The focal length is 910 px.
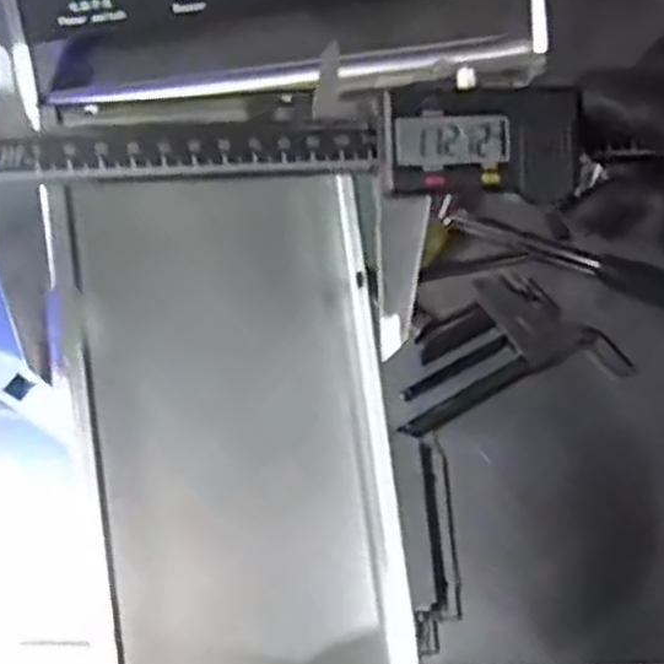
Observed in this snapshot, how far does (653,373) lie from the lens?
679 millimetres

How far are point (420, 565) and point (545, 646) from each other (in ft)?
0.30

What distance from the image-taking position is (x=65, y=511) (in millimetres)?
557

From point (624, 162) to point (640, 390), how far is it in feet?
1.24

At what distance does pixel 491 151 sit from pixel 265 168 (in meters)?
0.08

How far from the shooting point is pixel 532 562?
0.61 meters

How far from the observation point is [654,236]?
337 mm

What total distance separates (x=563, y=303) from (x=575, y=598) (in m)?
0.21

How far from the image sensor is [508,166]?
1.042 ft

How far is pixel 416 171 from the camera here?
0.31 meters

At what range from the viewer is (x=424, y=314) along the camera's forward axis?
69.2 centimetres

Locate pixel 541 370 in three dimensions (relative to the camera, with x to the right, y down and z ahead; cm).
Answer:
(14.8, 2.7, 66.7)

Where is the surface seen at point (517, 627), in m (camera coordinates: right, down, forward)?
(0.114, 0.185, 0.582)

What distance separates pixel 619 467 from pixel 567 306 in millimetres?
120

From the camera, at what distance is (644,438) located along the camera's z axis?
67.3cm

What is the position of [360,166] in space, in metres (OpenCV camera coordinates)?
(0.009, -0.056, 0.309)

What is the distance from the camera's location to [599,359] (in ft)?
2.23

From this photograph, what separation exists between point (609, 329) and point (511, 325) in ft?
0.23
